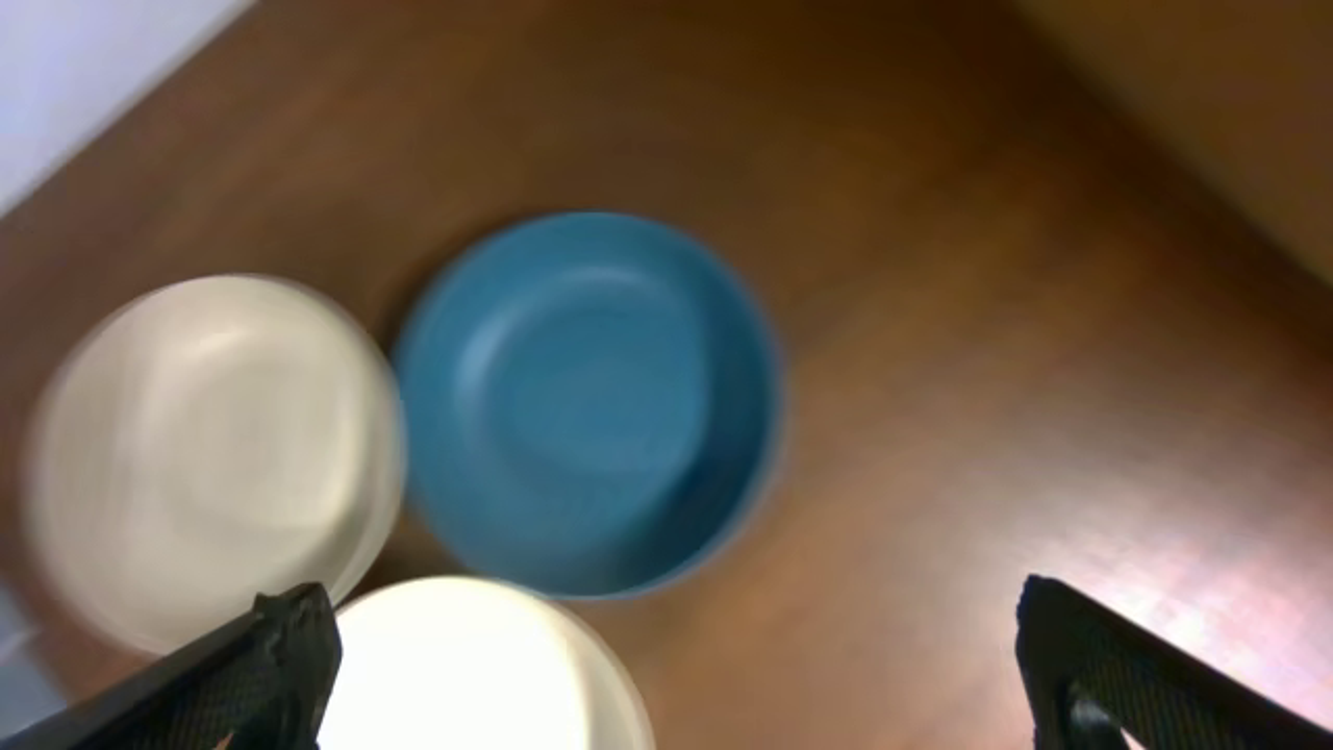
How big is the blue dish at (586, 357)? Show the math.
Actual size ≈ 21.1 cm
Edge pixels: (568, 215), (614, 594)
Apparent size = √((614 - 568)² + (594 - 215)²) = 382 px
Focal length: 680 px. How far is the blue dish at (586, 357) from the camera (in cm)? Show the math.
Depth = focal length × actual size / apparent size = 680 × 21.1 / 382 = 37.6 cm
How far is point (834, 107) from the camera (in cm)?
41.7
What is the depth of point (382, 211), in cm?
42.7
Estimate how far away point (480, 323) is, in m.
0.395
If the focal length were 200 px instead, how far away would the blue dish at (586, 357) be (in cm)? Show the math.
Depth = focal length × actual size / apparent size = 200 × 21.1 / 382 = 11.0 cm
